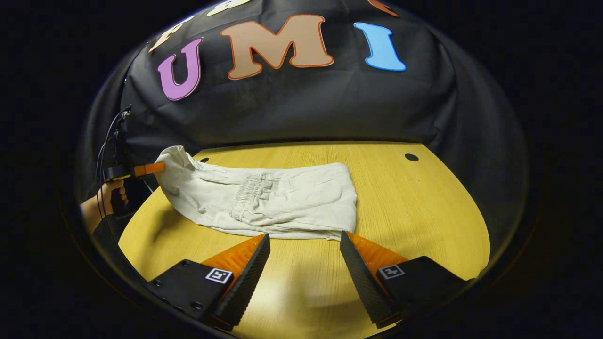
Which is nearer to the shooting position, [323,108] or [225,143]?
[323,108]

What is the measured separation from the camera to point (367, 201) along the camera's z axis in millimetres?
313

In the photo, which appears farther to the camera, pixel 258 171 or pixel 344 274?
pixel 258 171

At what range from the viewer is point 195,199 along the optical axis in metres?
0.343

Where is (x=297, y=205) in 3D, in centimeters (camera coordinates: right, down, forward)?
(-0.8, 7.1, 29.2)

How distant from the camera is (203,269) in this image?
2.47 inches

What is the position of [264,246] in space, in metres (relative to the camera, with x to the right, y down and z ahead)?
(-0.036, 0.077, 0.124)

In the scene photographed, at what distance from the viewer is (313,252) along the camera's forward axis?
230mm

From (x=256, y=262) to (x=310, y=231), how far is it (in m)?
0.173

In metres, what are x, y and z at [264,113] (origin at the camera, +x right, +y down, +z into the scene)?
(-0.141, -0.254, 0.515)

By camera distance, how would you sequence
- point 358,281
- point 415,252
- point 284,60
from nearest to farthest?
point 358,281
point 415,252
point 284,60

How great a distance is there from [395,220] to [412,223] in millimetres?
43

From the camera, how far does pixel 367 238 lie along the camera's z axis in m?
0.234

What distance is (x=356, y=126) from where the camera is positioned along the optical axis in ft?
1.685

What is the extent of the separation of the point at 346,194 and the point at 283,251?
0.181m

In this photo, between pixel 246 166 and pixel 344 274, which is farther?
pixel 246 166

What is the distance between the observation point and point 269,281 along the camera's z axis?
0.605ft

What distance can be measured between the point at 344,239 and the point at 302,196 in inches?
7.59

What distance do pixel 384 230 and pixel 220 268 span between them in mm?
278

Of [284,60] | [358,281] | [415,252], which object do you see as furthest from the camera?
[284,60]

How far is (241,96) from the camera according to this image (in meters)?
0.459

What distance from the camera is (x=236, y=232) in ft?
0.871

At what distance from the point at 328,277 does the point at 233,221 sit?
222 millimetres
